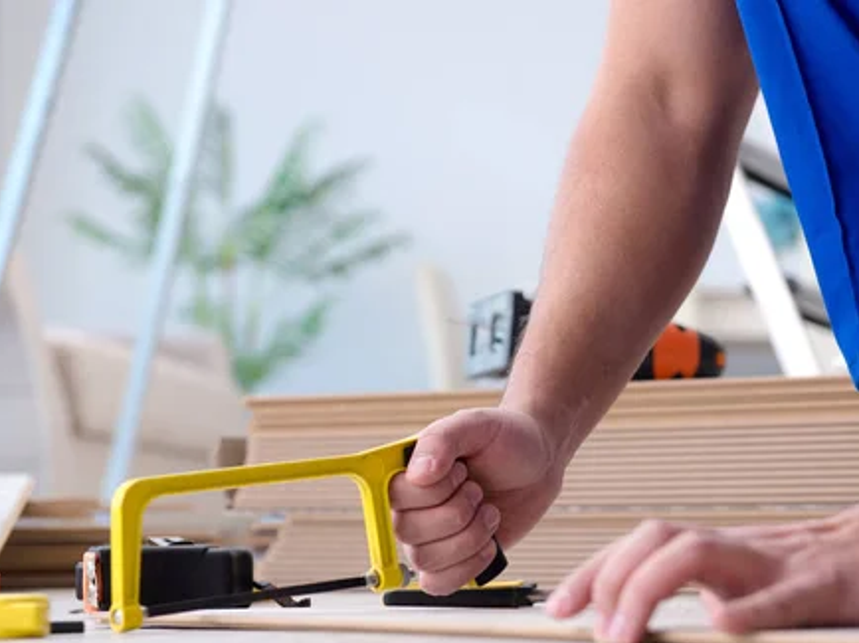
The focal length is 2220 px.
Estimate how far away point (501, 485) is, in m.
1.213
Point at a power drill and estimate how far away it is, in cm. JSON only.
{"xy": [513, 319], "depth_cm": 173.7}
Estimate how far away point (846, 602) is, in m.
0.991
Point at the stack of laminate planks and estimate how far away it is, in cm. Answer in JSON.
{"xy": [610, 467], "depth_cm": 167.3}
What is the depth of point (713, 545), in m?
0.969
